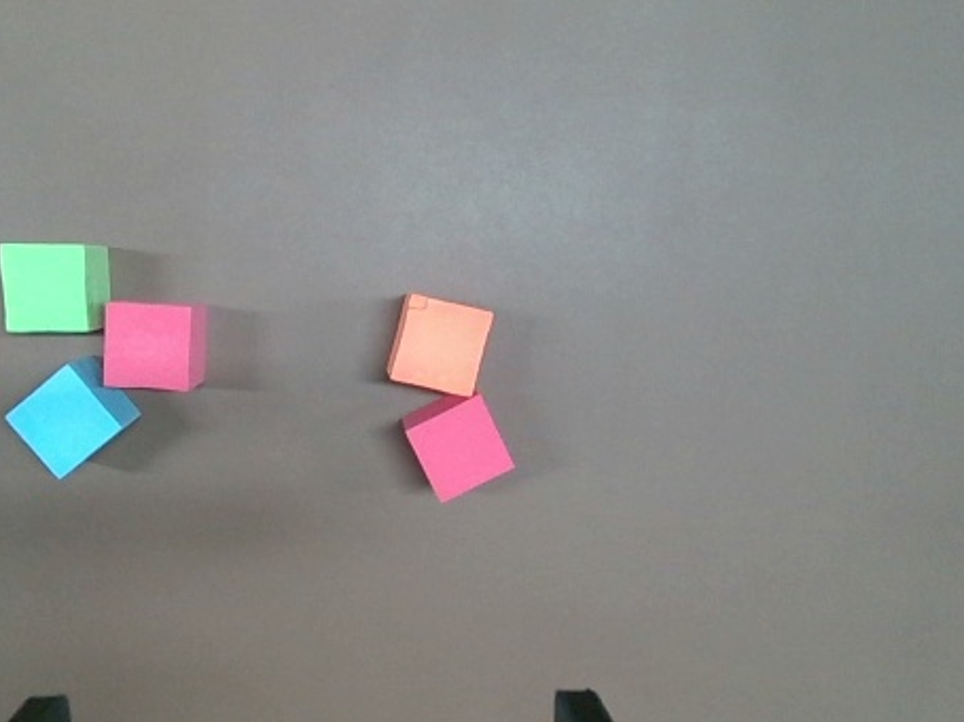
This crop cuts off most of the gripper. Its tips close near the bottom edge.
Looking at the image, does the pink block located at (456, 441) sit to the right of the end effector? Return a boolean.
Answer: True
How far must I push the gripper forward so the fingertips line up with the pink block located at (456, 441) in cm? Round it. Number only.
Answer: 42
